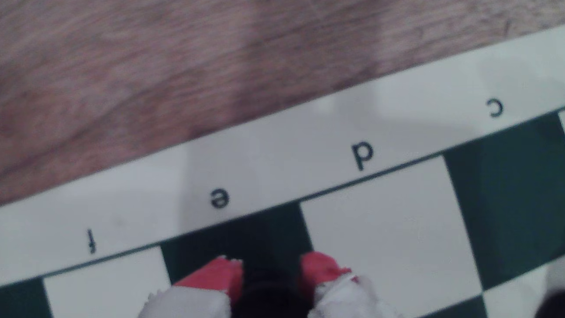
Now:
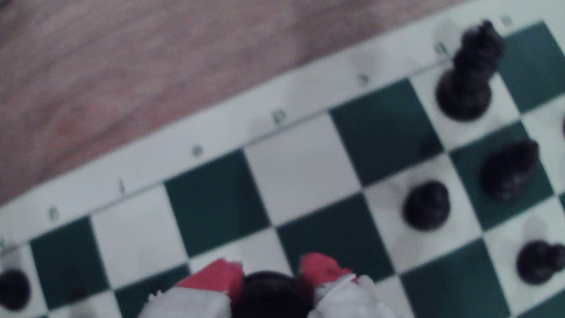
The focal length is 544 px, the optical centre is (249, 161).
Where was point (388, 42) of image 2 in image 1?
[532, 49]
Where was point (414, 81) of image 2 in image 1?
[564, 119]
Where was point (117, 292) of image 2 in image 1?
out of view
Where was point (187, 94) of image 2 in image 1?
[205, 92]
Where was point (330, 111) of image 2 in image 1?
[446, 154]
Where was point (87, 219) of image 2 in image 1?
[38, 283]
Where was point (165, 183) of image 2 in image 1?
[162, 246]
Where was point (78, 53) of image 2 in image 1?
[33, 5]
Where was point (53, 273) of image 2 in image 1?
out of view
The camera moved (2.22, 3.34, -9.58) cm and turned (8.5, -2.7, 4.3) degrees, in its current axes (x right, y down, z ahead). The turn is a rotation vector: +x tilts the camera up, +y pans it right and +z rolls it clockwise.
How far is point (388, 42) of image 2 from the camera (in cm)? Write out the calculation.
Match in image 1: (532, 49)
Lens distortion: too large to triangulate
Depth ≈ 22.2 cm
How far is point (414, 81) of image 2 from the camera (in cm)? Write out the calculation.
Match in image 1: (564, 119)
Lens distortion: too large to triangulate
Depth ≈ 21.5 cm
